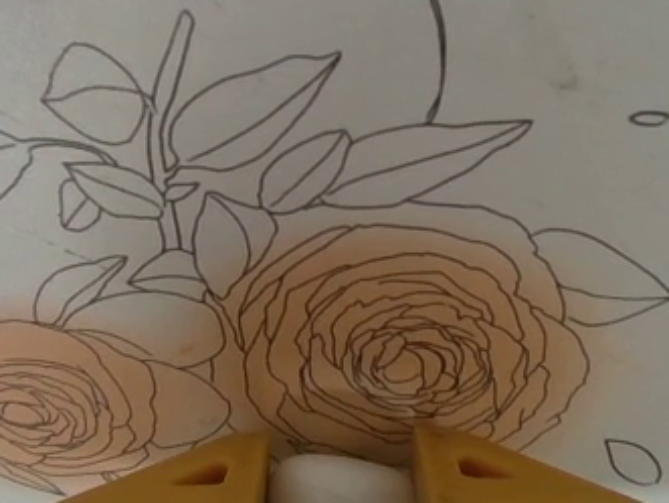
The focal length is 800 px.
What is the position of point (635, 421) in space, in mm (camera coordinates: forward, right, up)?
(89, 33, -19)

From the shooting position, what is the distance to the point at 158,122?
0.229 feet

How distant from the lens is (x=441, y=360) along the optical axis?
0.086 m

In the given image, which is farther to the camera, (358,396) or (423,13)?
(358,396)

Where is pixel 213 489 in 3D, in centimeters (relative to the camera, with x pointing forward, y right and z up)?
(7.8, -1.2, -2.3)

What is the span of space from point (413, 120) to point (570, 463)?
49mm

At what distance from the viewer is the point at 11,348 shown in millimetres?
89

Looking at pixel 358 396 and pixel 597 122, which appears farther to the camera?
pixel 358 396

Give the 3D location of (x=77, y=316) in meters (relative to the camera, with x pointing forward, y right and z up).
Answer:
(0.085, -0.027, -0.007)

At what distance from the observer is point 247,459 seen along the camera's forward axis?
8.5 cm

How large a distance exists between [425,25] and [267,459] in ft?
0.167

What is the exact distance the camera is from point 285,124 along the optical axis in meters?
0.069

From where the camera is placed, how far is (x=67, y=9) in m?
0.064

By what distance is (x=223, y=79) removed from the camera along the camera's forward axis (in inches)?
2.64

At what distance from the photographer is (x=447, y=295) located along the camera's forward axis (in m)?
0.080

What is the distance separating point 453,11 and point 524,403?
0.046 metres

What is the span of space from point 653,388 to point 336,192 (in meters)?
0.041

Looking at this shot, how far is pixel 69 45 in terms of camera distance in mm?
66

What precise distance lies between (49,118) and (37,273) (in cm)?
1.9

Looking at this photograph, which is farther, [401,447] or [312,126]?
[401,447]
